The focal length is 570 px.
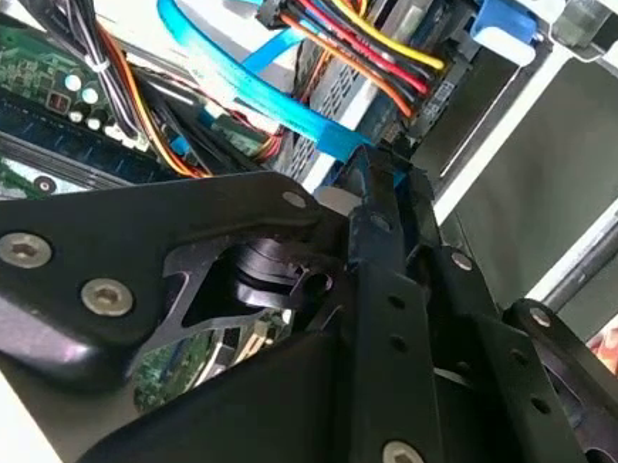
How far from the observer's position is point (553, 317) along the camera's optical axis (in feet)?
0.388

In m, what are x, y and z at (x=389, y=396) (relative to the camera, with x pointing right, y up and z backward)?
(0.010, -0.021, -0.071)

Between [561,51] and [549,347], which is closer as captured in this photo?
[549,347]

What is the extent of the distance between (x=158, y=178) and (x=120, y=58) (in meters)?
0.082

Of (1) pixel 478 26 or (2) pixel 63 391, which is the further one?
(1) pixel 478 26

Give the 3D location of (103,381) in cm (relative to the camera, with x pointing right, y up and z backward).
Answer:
(-2.5, -1.8, -6.9)

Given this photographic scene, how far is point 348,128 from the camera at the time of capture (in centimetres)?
16.4

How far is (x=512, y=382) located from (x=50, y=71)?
11.16 inches

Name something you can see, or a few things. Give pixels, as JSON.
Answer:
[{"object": "flat blue data cable", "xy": [259, 93]}]

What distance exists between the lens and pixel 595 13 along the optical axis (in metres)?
0.142

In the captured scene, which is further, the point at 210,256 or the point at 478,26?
the point at 478,26

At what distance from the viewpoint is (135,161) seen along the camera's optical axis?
30.5cm

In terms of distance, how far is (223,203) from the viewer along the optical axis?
100 mm

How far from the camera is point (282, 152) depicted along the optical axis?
25.0cm

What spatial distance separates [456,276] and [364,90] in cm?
6.7

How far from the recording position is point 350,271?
98 mm

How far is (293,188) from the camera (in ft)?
0.380

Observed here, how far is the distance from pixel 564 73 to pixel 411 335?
0.205 meters
